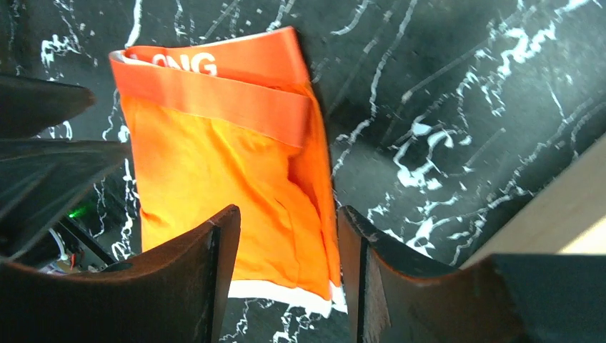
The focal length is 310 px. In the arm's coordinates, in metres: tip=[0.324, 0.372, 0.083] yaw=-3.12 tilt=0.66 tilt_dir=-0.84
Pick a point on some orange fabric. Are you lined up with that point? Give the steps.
Orange fabric: pixel (224, 116)
Where the gripper would land if lowered vertically: (335, 167)
Offset right in the image ≈ -0.080 m
Offset up in the image ≈ 0.029 m
Image right, in the arm's axes = (cos(yaw), sin(yaw)) = (cos(-3.12), sin(-3.12)) = (-1.000, -0.022)
Image up, in the arm's axes = (-sin(yaw), cos(yaw)) = (0.022, -1.000)
Move = offset right * image right + offset up * image up = -0.080 * (-1.000, -0.022) + 0.029 * (0.022, -1.000) = (0.081, -0.027) m
Goal = tip + move = (0.324, 0.372) + (0.081, -0.027) = (0.405, 0.345) m
Length of the move = sqrt(0.081^2 + (-0.027)^2) = 0.085 m
Lined up (within 0.02 m)? 0.085 >= 0.02, so no
